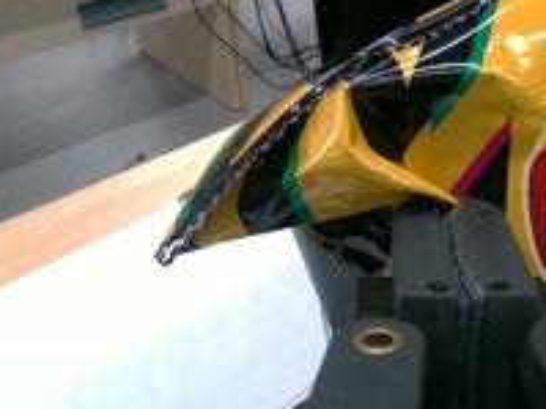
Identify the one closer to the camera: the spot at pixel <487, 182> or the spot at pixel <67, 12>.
spot at pixel <487, 182>
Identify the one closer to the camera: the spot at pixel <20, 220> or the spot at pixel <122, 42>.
spot at pixel <20, 220>
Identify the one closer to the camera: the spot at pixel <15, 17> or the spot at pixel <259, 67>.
spot at pixel <15, 17>
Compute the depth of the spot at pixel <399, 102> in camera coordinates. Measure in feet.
0.4
